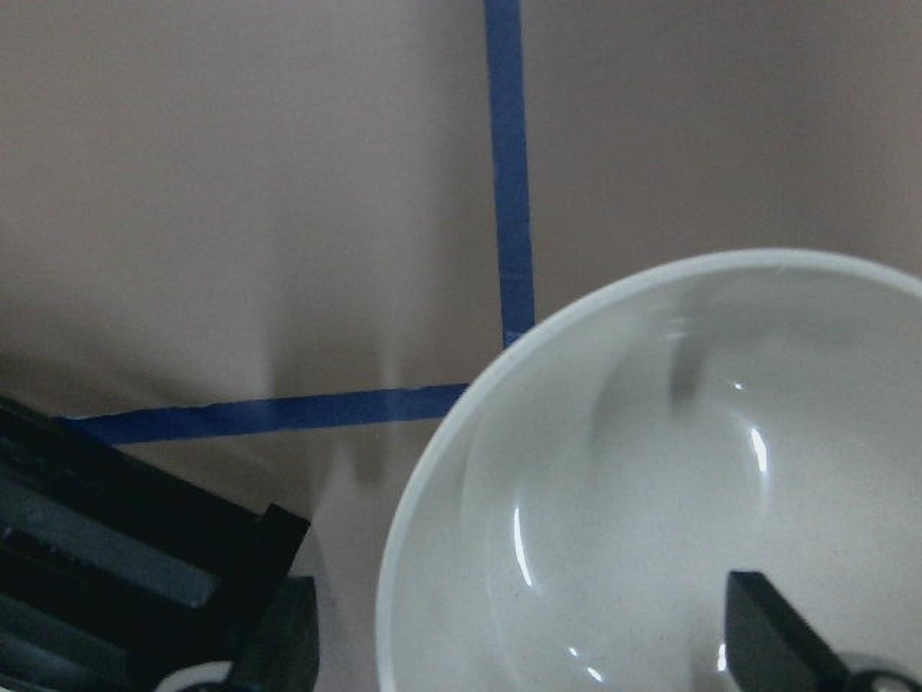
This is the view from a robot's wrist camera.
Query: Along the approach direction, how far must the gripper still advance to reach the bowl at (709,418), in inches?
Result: 1.5in
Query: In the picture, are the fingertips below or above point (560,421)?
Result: below
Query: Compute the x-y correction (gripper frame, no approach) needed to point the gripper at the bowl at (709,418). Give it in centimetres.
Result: right by 5.8cm, then up by 3.3cm
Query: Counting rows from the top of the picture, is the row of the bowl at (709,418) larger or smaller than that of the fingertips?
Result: smaller
